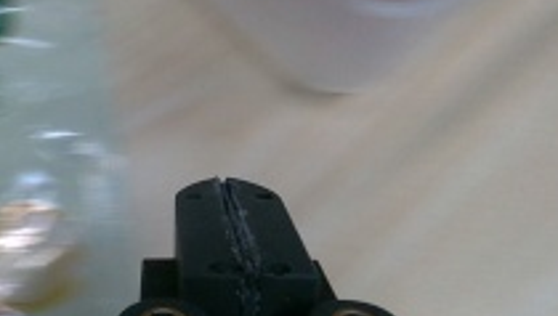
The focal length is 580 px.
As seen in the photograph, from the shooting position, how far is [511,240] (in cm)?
17.7

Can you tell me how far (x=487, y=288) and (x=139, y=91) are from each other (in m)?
0.115

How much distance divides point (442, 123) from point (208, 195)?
107mm

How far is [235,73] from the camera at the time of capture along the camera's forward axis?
0.186m

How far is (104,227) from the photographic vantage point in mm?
154

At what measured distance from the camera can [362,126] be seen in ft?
0.608

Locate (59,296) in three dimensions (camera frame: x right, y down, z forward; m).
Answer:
(-0.057, 0.036, 0.141)

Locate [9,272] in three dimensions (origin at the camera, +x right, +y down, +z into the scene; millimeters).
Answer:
(-70, 30, 140)

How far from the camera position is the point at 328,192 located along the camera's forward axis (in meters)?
0.173

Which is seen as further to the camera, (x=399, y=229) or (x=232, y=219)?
(x=399, y=229)

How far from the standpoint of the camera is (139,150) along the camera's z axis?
16.8 centimetres

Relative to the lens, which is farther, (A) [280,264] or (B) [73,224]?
(B) [73,224]

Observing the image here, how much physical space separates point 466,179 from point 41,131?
0.418 feet

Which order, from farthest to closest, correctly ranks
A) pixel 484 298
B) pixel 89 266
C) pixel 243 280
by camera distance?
pixel 484 298 > pixel 89 266 > pixel 243 280

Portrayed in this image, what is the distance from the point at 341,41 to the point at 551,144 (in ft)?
0.233

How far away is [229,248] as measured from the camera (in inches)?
3.37

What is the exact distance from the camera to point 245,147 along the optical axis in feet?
0.574

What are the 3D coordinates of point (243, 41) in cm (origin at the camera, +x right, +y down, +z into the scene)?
(-1.2, -3.8, 19.1)

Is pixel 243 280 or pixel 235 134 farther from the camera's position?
pixel 235 134

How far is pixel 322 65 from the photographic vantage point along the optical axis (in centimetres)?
19.0

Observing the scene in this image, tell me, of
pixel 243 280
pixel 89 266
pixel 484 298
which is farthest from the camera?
pixel 484 298
